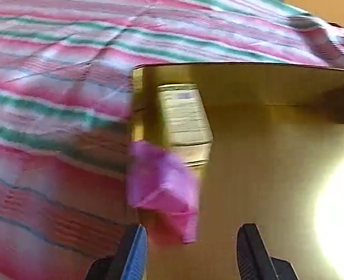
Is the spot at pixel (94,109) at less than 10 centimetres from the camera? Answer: No
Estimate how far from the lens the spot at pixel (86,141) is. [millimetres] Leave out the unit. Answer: 286
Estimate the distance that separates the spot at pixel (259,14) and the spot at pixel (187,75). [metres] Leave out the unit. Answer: 0.28
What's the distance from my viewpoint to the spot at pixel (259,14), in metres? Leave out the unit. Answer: 0.50
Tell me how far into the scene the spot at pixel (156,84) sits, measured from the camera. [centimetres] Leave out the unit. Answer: 30
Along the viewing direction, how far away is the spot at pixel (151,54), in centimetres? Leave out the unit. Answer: 39
